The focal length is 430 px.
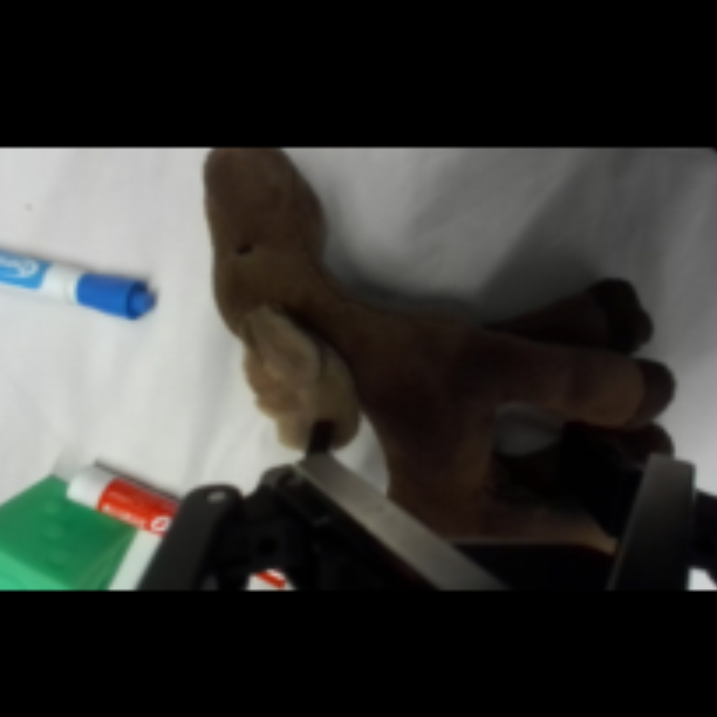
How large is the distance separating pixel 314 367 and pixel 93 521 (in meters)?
0.165

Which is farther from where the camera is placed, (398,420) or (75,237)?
(75,237)

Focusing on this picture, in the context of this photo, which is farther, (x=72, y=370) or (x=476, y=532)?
(x=72, y=370)

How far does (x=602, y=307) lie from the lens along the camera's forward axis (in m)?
0.174

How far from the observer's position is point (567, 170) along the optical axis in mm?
182

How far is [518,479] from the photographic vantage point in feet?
0.607

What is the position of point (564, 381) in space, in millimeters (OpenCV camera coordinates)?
(76, 9, 156)

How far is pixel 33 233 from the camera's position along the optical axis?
0.670 feet

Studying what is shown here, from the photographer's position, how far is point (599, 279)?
0.617ft

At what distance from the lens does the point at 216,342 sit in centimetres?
20.6

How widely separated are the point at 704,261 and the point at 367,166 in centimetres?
15.1

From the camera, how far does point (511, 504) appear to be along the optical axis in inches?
6.18

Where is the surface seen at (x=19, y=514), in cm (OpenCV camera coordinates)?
(-15.9, 7.4, 19.9)

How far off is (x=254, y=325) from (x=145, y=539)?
16.2cm

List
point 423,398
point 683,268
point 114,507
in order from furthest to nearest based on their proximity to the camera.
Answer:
point 114,507 → point 683,268 → point 423,398

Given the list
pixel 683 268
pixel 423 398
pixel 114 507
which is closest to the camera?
pixel 423 398

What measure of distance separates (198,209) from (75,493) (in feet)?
0.493

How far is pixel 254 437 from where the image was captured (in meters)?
0.212

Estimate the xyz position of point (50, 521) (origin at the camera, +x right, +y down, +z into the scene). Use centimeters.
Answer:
(-14.8, 7.9, 20.3)

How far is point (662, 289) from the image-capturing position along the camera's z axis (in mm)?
186

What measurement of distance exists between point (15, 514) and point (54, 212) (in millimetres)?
143

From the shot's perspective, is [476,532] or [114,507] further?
[114,507]

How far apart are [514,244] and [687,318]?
8.3 cm
